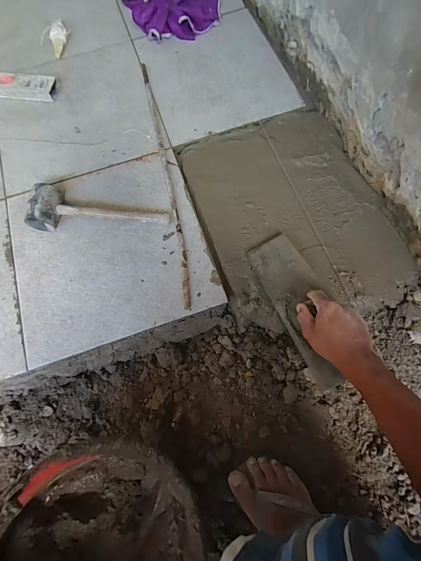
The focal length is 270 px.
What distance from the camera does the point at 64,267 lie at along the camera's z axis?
573 millimetres

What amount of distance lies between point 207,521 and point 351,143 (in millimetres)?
814

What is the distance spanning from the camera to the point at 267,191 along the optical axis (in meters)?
0.618

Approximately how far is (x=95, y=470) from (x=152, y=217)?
1.494 ft

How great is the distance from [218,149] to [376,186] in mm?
363

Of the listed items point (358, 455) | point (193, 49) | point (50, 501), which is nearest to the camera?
point (50, 501)

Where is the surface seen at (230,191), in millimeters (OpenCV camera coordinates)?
(46, -203, 622)

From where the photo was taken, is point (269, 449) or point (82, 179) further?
point (82, 179)

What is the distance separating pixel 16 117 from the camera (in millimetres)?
709

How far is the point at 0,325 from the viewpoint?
54.0 centimetres

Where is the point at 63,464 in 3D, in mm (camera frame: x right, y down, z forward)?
(-205, 256, 380)

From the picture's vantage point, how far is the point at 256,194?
0.617m

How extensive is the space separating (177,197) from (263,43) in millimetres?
543

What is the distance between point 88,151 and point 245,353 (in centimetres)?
59.3

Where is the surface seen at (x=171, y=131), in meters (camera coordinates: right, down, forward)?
(-0.096, -0.364, 0.667)

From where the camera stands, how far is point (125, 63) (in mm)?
751

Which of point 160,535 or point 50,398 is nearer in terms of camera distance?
point 160,535

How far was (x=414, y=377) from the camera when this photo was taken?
52.5cm

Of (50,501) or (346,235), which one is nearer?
(50,501)

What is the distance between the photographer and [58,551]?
372mm

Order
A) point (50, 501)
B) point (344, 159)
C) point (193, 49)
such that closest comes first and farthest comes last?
point (50, 501) < point (344, 159) < point (193, 49)

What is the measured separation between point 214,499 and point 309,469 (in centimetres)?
18.3

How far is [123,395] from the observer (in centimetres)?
54.7
